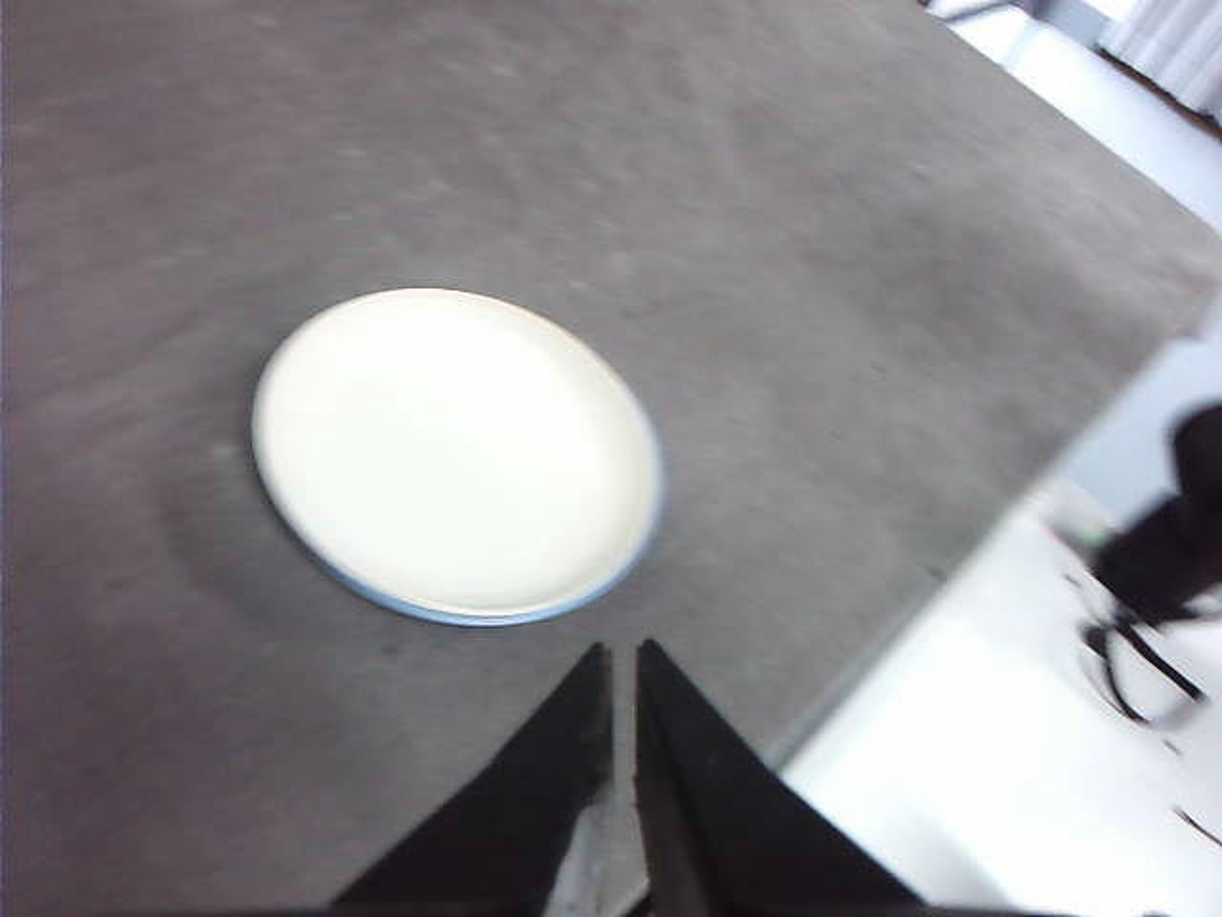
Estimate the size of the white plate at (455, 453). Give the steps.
True size ≈ 21.6 cm
Edges: (255, 403), (657, 510)
Size in the image = √((657 − 255)² + (510 − 403)²) = 416 px
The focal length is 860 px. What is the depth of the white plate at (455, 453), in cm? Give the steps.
Depth = focal length × true size / size in the image = 860 × 21.6 / 416 = 44.7 cm
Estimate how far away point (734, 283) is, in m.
0.624
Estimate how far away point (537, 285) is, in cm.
57.0
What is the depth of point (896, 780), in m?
0.440
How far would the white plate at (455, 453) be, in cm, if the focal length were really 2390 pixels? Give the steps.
Depth = focal length × true size / size in the image = 2390 × 21.6 / 416 = 124.1 cm
